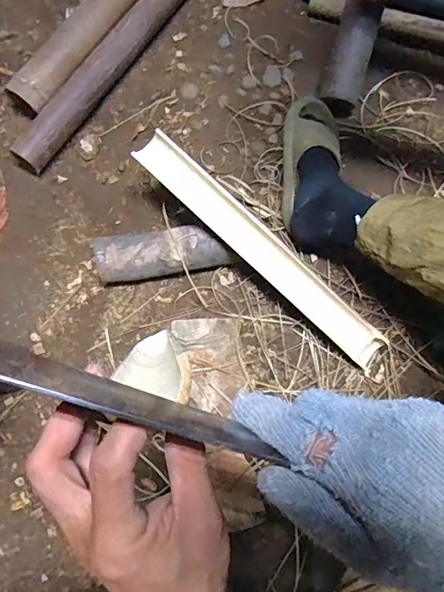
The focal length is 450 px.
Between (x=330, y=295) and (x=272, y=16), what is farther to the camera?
(x=272, y=16)

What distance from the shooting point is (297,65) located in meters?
0.859

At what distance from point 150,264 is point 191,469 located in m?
0.499

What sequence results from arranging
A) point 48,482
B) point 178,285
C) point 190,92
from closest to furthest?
point 48,482 < point 178,285 < point 190,92

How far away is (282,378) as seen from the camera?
68.8 centimetres

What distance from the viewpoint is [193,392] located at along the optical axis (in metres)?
0.660

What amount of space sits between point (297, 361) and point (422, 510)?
1.674ft

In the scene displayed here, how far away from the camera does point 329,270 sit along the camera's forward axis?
75.1cm

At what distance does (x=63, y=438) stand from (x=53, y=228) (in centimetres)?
63.0

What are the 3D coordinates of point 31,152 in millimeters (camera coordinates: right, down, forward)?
(-332, -251, 781)

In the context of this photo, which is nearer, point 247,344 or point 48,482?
point 48,482

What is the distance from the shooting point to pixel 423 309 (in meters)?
0.741

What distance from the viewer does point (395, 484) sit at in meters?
0.194

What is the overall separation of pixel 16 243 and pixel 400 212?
0.636 meters

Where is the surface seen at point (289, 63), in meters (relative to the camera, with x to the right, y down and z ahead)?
(0.132, -0.455, 0.848)

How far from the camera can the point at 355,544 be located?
0.686ft

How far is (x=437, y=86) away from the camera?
842mm

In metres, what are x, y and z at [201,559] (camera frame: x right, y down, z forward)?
(-0.010, 0.132, 0.231)

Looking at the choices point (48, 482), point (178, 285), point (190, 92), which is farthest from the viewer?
point (190, 92)

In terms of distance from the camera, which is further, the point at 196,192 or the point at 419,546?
the point at 196,192

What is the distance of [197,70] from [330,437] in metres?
0.824

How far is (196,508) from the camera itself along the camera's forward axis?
23.8 centimetres

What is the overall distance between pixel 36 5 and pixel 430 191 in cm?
87.0
